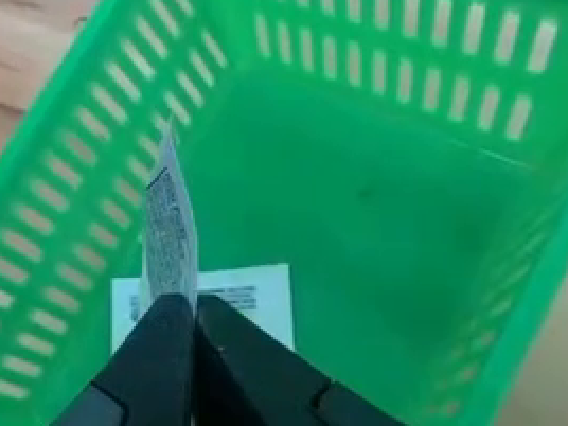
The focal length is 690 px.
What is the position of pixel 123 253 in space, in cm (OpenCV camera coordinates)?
(-4.6, 1.2, 19.4)

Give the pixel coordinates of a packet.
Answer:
(168, 236)

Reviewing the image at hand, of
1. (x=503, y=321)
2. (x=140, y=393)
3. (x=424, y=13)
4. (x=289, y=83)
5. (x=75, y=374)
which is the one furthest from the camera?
(x=289, y=83)

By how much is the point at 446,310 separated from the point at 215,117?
8.3 centimetres

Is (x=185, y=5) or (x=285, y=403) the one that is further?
(x=185, y=5)

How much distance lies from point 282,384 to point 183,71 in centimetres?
12.9

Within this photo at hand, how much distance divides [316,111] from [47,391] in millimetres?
109

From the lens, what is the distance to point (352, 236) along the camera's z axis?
188 mm

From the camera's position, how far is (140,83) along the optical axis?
0.177 meters

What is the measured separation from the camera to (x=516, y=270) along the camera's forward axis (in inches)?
5.60

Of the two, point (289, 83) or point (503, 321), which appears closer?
point (503, 321)

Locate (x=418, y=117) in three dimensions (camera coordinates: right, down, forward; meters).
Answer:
(0.034, -0.025, 0.193)

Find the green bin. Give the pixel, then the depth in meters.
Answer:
(460,49), 0.168 meters

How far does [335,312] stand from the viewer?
0.181m

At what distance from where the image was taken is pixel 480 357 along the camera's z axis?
0.129 m

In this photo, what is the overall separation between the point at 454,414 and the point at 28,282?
10.3 cm

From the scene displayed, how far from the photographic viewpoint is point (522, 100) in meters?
0.173

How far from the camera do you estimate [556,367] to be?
0.172 metres

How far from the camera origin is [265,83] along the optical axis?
208mm
